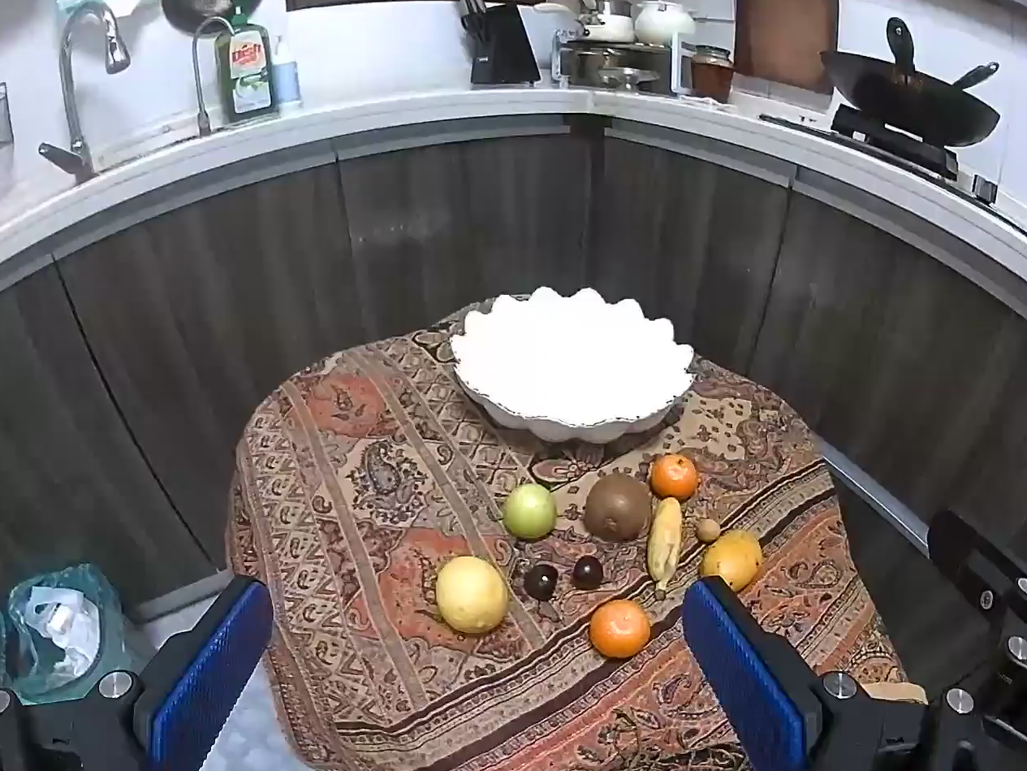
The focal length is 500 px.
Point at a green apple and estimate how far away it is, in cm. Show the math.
Position in the image: (530, 507)
Endpoints: (530, 483), (530, 539)
Size in pixels = 539 - 483 = 56 px
True size ~ 4.9 cm
Distance = focal length * true size / size in pixels = 500 * 4.9 / 56 = 43.8 cm
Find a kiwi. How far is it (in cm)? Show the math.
Position in the image: (615, 514)
Endpoints: (611, 540), (627, 474)
Size in pixels = sqrt((627 - 611)**2 + (540 - 474)**2) = 68 px
True size ~ 6.0 cm
Distance = focal length * true size / size in pixels = 500 * 6.0 / 68 = 44.1 cm
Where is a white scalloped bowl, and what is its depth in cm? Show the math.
Position in the image: (557, 367)
Endpoints: (456, 361), (688, 369)
Size in pixels = sqrt((688 - 456)**2 + (369 - 361)**2) = 232 px
True size ~ 27.3 cm
Distance = focal length * true size / size in pixels = 500 * 27.3 / 232 = 58.8 cm
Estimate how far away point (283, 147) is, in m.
0.51
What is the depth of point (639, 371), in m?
0.60
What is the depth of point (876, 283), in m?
0.43
